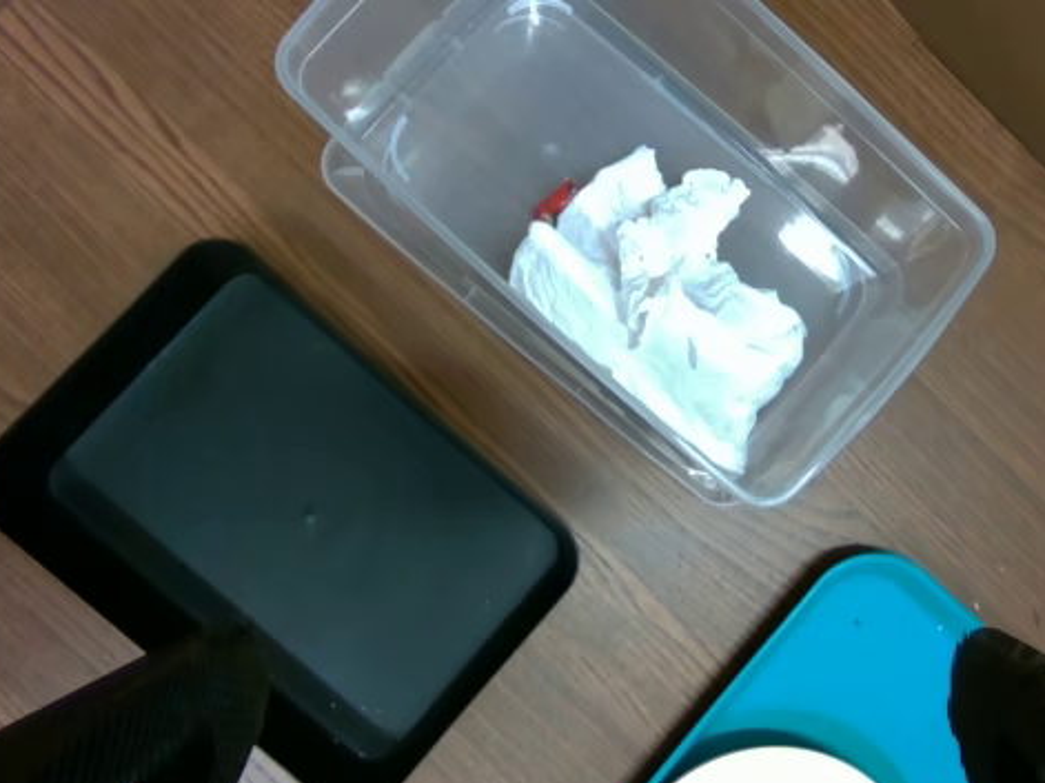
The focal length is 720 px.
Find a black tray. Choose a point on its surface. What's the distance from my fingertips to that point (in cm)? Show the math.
Where the fingertips would meet: pixel (606, 656), depth ≈ 9.5 cm
Black tray: pixel (227, 480), depth ≈ 40.3 cm
Forward = object depth - fingertip depth = 40.3 - 9.5 = 30.8 cm
Right of the fingertips ≈ -21.7 cm
Down from the fingertips ≈ 1.1 cm
Straight-line distance = √(forward² + right² + down²) = √(30.8² + (-21.7)² + 1.1²) = 37.7 cm
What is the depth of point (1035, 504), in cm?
45.7
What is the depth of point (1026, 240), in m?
0.468
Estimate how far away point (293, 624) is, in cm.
40.3
